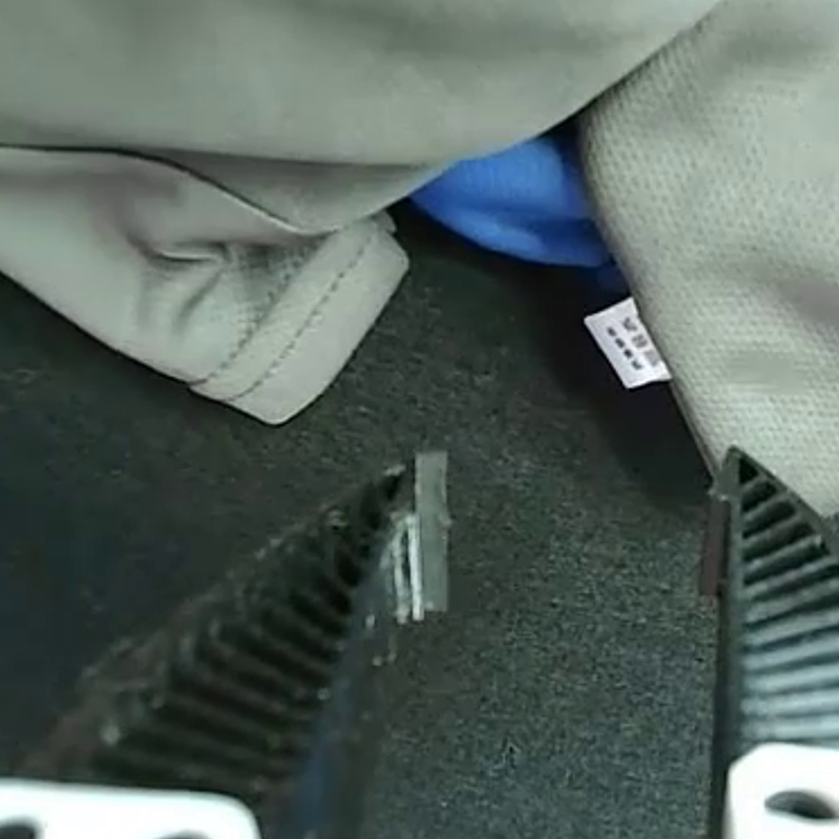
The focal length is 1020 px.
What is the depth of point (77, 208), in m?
0.158
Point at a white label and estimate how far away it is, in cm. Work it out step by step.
Location: (625, 339)
Endpoints: (607, 309), (644, 384)
Apparent size = √((644 - 607)² + (384 - 309)²) = 84 px
Physical size ≈ 1.5 cm
Distance from the camera = focal length × physical size / apparent size = 1020 × 1.5 / 84 = 18.2 cm
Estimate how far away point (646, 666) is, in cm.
19.9
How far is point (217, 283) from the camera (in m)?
0.167
